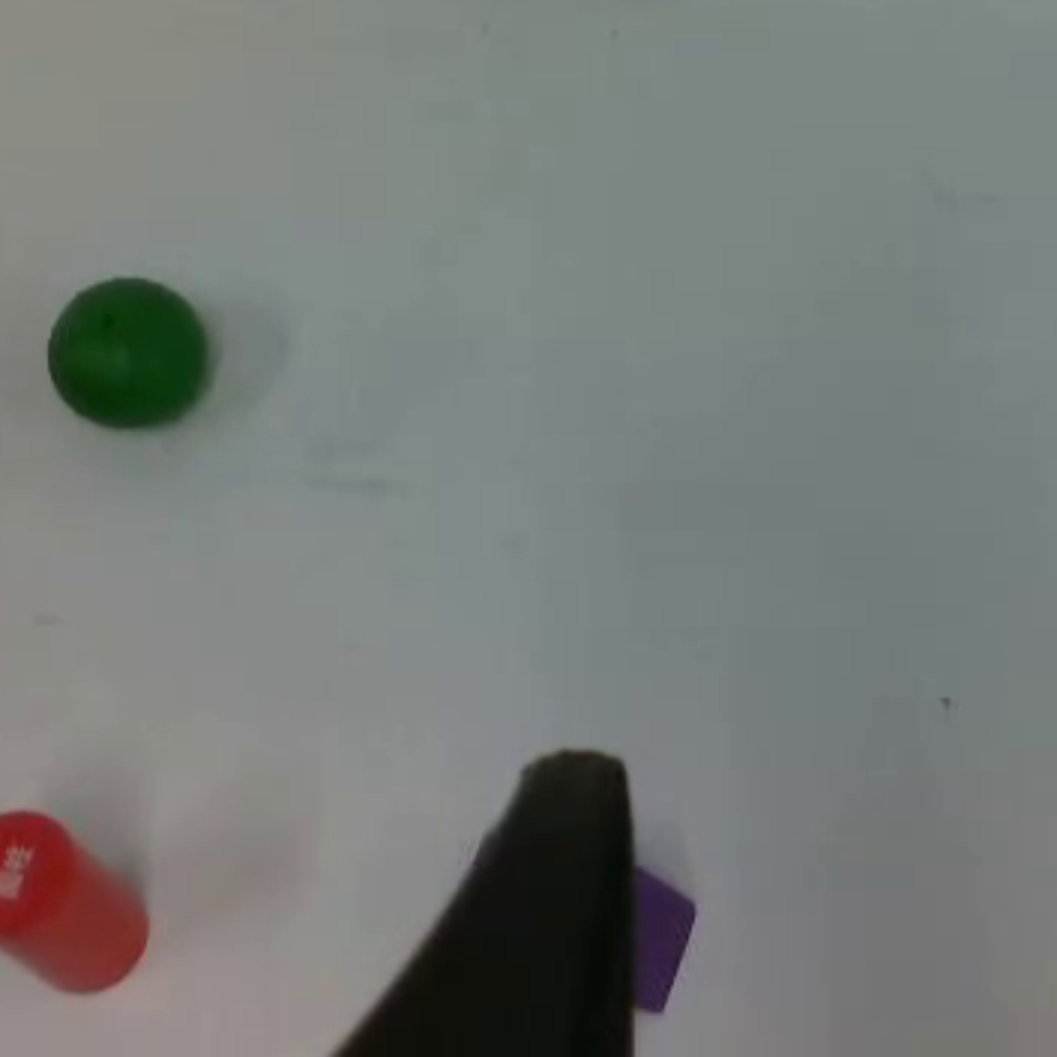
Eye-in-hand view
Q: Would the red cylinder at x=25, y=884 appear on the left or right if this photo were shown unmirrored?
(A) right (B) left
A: (B) left
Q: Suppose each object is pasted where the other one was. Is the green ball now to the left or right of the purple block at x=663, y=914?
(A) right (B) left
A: (A) right
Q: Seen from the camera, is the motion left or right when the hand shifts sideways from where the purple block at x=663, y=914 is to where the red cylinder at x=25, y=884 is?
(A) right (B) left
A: (B) left
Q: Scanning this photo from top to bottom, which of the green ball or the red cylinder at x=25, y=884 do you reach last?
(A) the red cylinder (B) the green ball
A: (A) the red cylinder
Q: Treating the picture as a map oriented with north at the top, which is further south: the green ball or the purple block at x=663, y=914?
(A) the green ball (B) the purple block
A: (B) the purple block
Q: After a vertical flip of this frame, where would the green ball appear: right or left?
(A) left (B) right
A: (A) left
